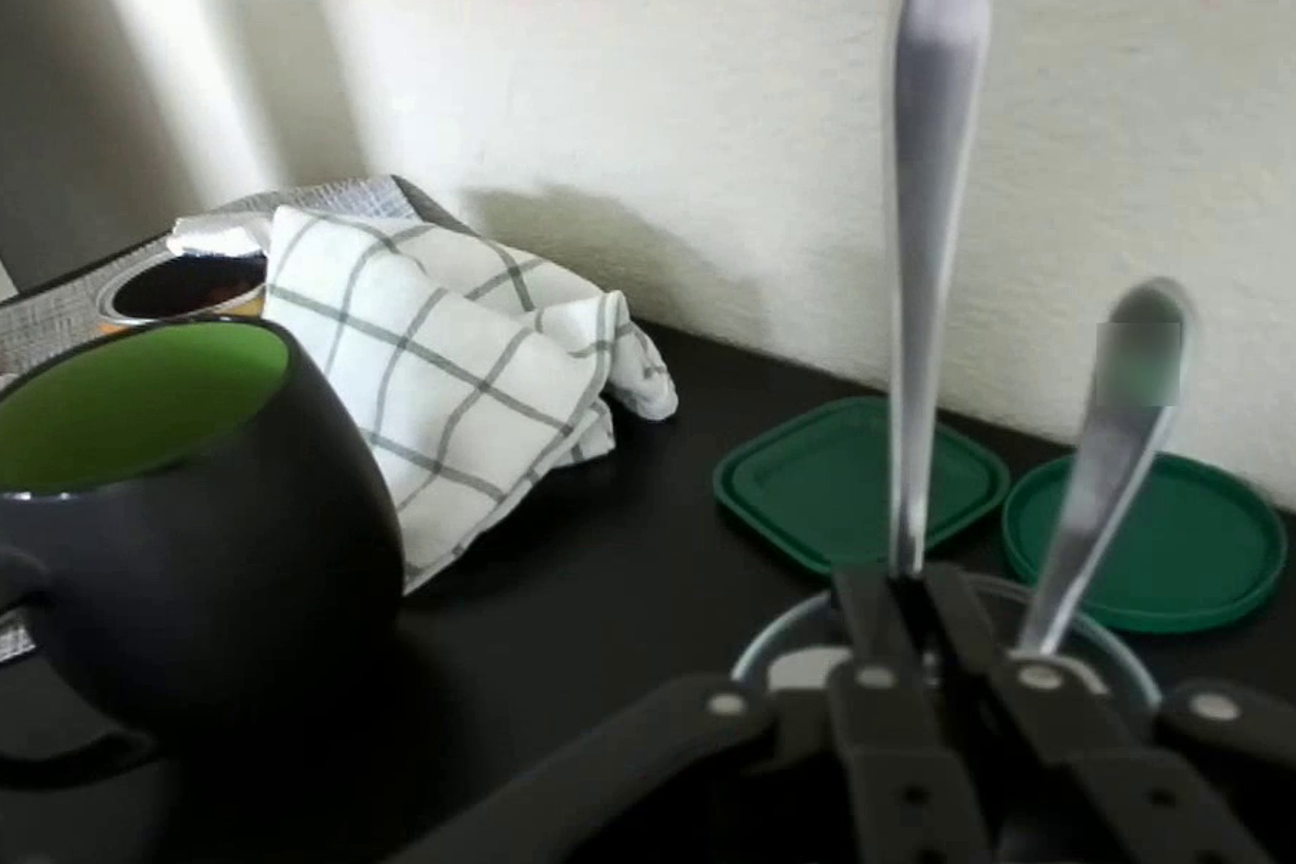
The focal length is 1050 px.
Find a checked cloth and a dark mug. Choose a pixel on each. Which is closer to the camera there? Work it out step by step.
Checked cloth: pixel (472, 346), depth ~ 40.4 cm
Dark mug: pixel (172, 485), depth ~ 25.4 cm
Compare the depths: 25.4 < 40.4
Answer: dark mug
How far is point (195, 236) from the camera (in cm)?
47.9
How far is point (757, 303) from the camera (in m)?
0.474
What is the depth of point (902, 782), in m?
0.099
